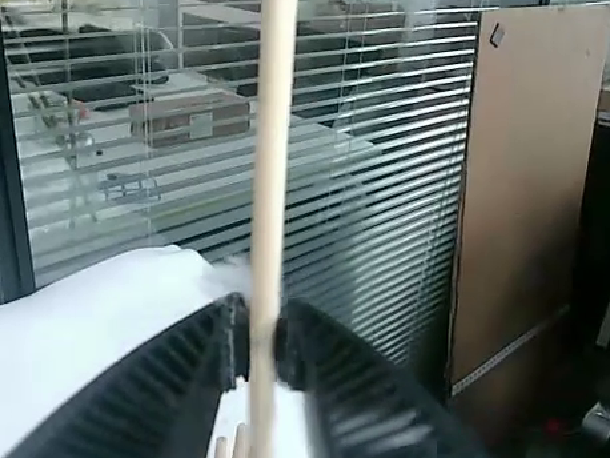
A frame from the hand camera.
Operator: Distance of the point at (338, 266) from the lens? In millimetres, please. Number only.
Robot: 969
Operator: How far away does the point at (193, 73) sit from the point where this was shot? In millimetres, please. Number only.
Robot: 707
Operator: The point at (133, 109) closer than 400 mm to the lens? Write 1 for yes and 0 for no.
Robot: 0
Operator: How far is the point at (322, 105) from me, looking through this camera? In millimetres, please. Number only.
Robot: 842
